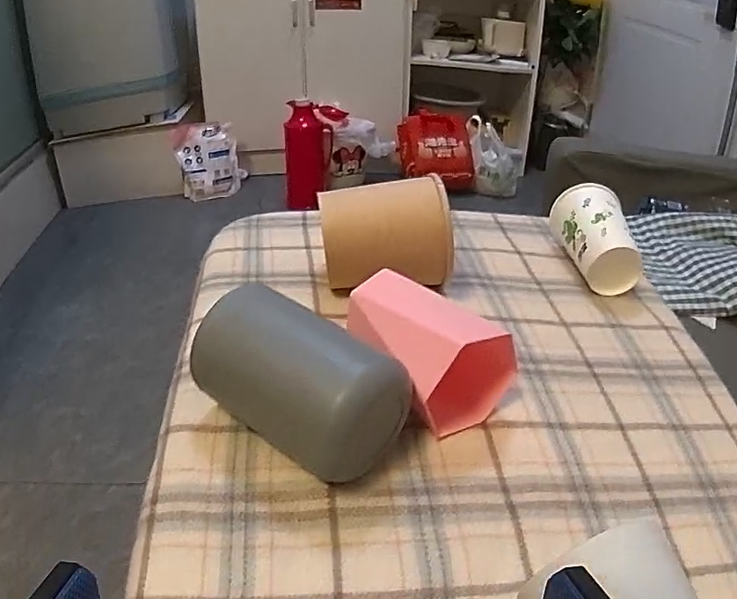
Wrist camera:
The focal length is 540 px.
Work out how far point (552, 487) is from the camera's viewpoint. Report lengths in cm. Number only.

27.1

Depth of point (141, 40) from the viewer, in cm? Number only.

152.4

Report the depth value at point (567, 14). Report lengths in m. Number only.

1.776

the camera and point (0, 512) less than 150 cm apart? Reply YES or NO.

YES

